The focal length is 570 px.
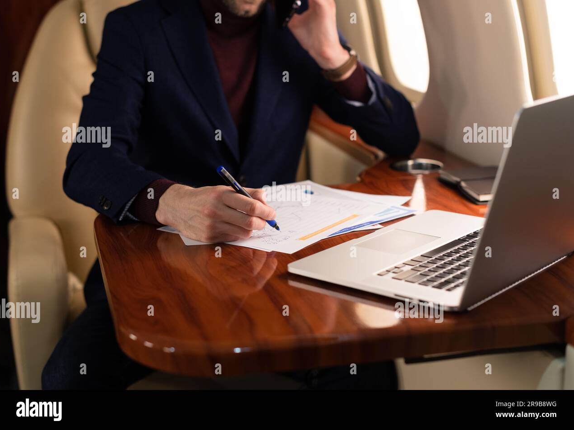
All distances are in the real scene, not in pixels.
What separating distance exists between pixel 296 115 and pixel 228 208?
2.06 ft

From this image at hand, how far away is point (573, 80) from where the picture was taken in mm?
1101

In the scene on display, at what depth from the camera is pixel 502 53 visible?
119 centimetres

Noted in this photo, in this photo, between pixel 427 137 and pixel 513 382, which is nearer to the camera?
pixel 513 382

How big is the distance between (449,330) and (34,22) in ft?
5.95

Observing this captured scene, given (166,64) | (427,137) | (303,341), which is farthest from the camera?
(427,137)

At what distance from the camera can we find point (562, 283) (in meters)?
0.68

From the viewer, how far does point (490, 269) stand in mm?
590

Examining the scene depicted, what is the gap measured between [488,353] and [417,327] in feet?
0.87

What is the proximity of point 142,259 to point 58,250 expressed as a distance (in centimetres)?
50

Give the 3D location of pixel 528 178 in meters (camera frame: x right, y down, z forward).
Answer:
(0.25, -0.04, 0.59)

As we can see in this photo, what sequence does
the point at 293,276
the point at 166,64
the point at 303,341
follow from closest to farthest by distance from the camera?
1. the point at 303,341
2. the point at 293,276
3. the point at 166,64

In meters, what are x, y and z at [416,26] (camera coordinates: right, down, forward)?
(0.38, -0.56, 1.70)

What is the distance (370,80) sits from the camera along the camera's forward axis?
1324 millimetres

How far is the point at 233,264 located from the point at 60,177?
777 mm

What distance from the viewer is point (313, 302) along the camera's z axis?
2.06ft

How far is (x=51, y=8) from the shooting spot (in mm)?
1889

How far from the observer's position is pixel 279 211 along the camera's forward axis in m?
0.96

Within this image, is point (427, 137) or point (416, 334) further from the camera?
point (427, 137)

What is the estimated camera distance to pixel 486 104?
128 centimetres

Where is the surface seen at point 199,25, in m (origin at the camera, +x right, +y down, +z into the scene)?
(-0.19, -0.42, 1.26)

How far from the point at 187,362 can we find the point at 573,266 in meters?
0.50

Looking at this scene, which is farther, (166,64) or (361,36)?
(361,36)
